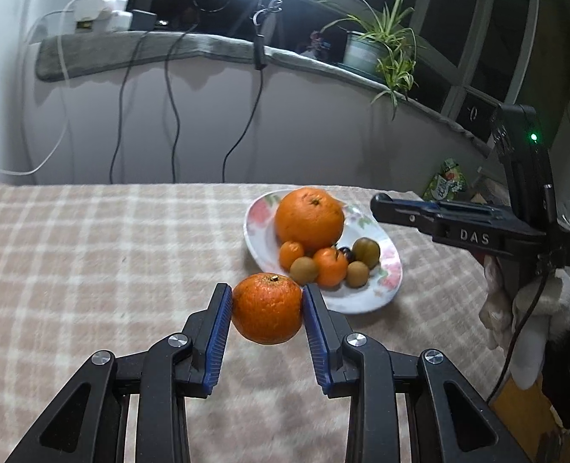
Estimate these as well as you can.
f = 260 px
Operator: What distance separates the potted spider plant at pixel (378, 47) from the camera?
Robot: 0.482 m
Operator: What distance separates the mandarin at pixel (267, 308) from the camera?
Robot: 0.110 m
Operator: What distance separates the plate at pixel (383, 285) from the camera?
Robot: 0.250 m
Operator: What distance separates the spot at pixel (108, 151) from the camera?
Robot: 0.400 m
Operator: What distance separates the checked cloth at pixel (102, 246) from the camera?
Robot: 0.207 m
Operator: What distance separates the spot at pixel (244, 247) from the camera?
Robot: 0.270 m
